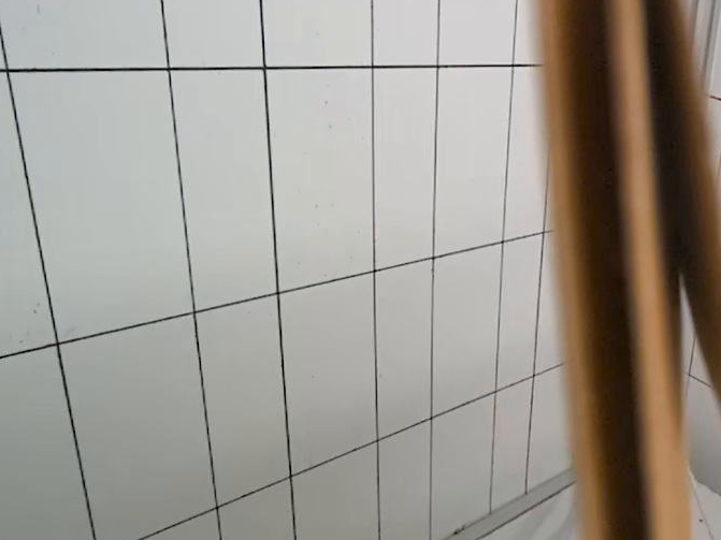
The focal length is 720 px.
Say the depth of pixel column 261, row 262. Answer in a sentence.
The camera is separated from pixel column 261, row 262 by 23 in.

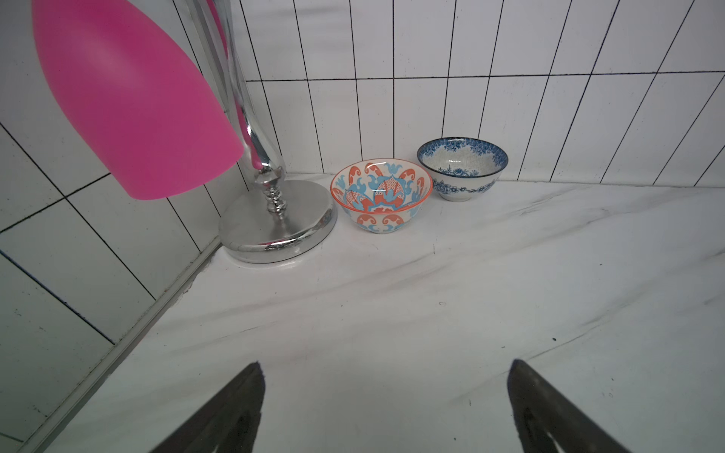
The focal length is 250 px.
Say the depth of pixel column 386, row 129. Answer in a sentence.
The camera is separated from pixel column 386, row 129 by 16 in.

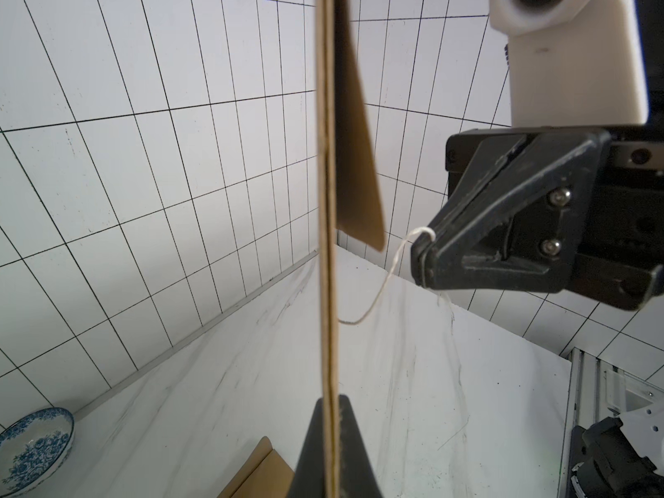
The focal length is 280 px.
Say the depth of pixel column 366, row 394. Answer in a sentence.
The camera is separated from pixel column 366, row 394 by 22 in.

